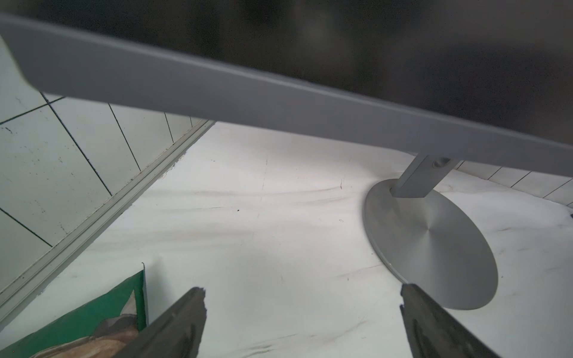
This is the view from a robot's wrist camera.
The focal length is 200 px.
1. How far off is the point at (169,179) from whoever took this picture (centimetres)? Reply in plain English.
The depth is 28.4 cm.
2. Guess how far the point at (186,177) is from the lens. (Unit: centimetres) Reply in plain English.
29.2 cm or so.
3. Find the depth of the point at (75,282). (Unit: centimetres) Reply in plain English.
Roughly 19.0 cm.
